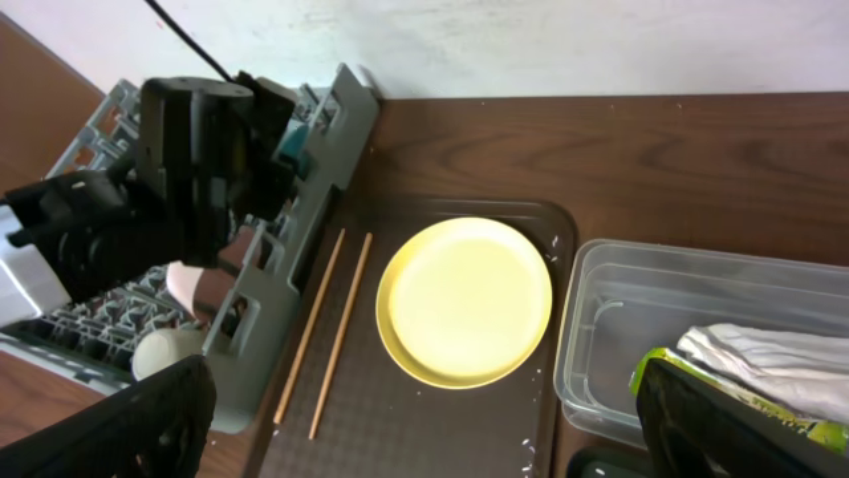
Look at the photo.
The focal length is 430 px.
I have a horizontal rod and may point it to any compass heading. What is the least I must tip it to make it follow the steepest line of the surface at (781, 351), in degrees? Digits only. 22
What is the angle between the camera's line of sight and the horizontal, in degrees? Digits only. 57
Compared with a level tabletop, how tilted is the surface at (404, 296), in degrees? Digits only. 3
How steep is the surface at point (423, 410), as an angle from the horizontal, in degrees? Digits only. 0
